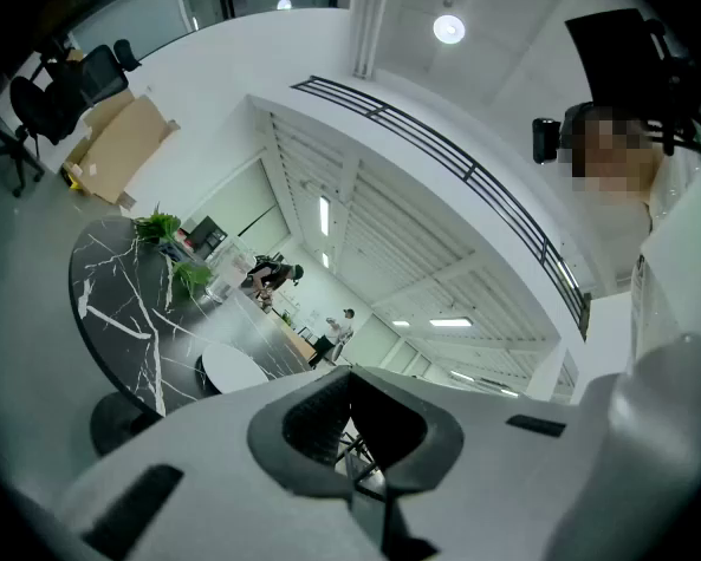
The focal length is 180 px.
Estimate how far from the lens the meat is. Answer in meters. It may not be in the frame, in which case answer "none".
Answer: none
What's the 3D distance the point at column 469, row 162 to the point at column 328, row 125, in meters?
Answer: 1.93 m
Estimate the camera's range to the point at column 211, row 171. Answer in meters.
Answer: 2.41 m
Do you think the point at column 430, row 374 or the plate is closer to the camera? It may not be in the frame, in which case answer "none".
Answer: the plate
